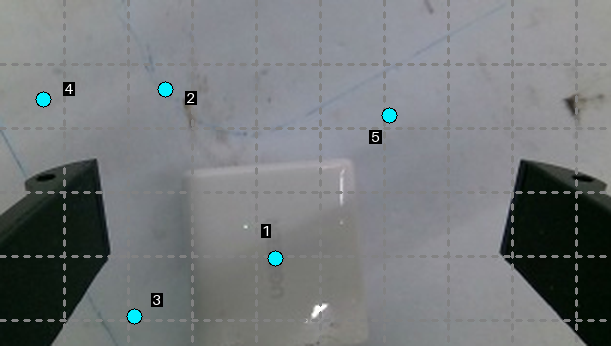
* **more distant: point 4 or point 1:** point 4
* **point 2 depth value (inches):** 5.2
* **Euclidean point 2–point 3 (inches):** 2.9
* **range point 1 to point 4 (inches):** 3.6
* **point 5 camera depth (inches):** 5.5
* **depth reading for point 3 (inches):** 5.0
